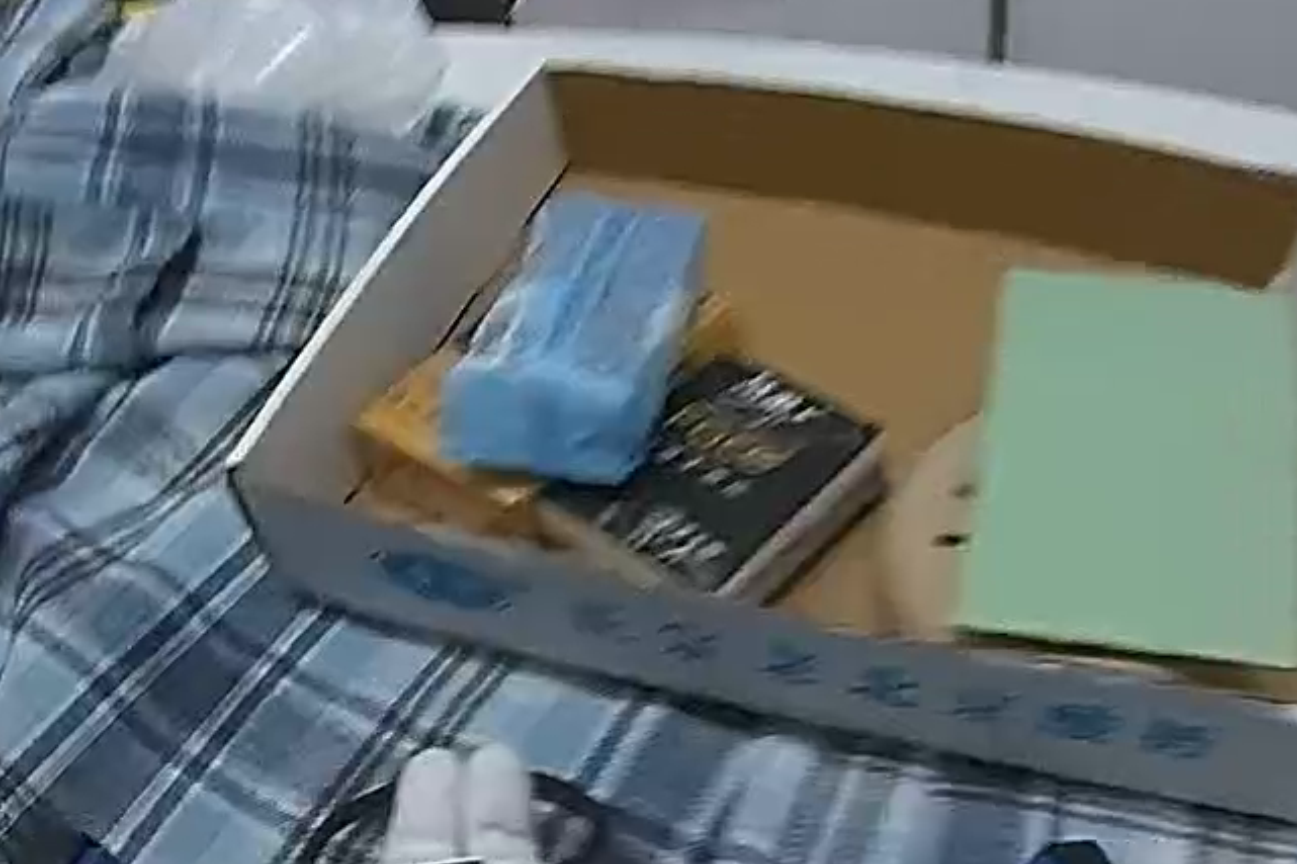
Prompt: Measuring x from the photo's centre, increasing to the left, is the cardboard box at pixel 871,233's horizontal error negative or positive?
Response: negative

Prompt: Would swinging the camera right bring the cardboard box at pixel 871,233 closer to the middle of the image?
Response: yes

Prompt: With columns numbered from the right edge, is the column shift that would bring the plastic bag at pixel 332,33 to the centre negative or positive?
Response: negative

